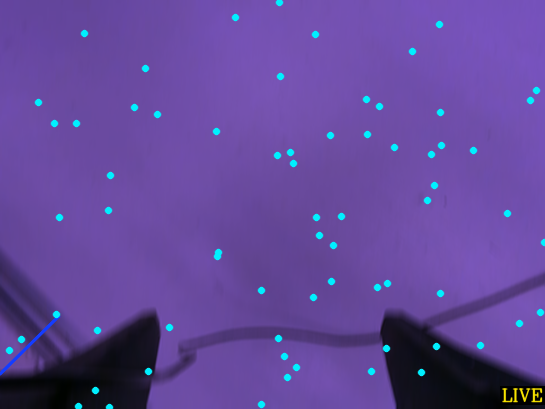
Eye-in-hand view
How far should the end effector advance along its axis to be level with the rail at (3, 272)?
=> 17.8 cm more.
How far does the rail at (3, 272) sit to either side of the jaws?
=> Should be 25.0 cm left.
